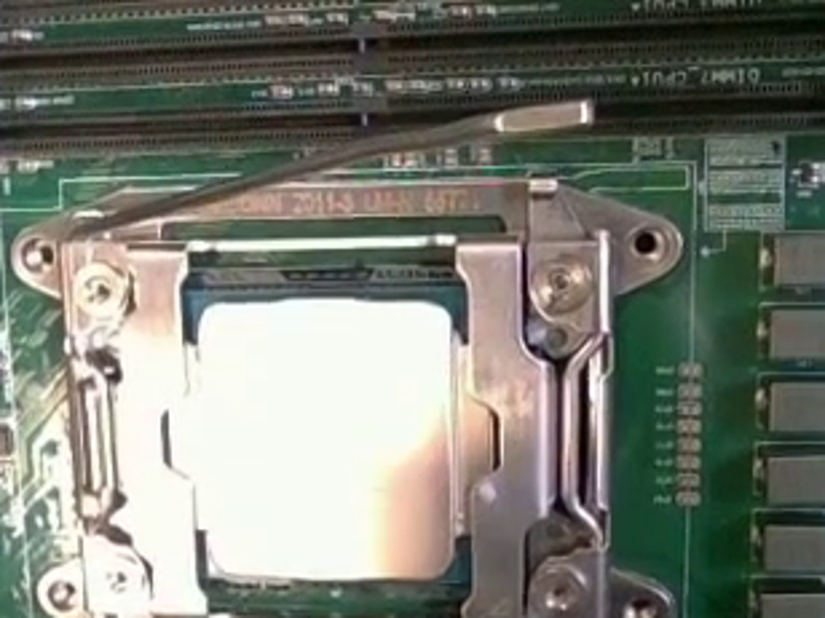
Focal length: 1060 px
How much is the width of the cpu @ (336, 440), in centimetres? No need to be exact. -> 4 centimetres.
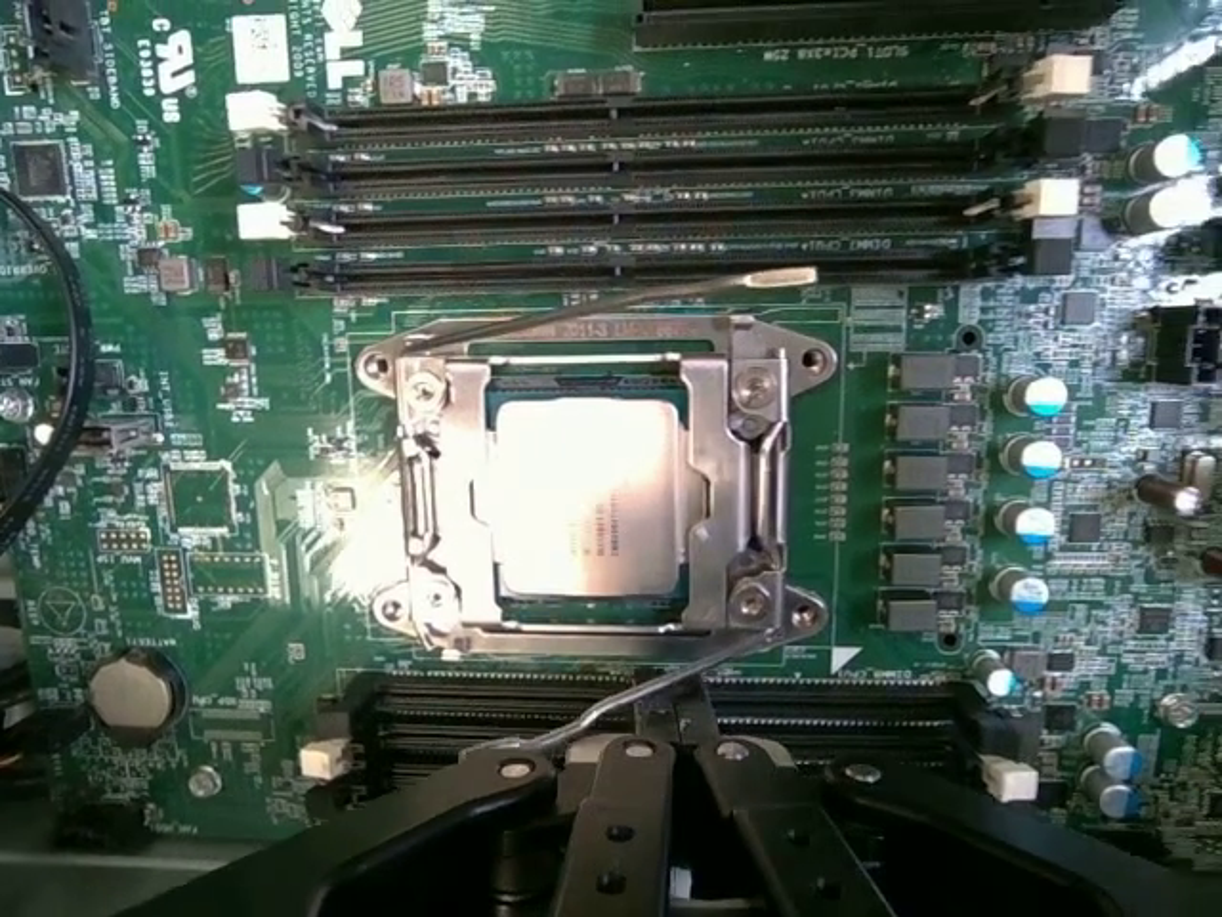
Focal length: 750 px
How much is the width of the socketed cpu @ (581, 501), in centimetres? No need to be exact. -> 4 centimetres.
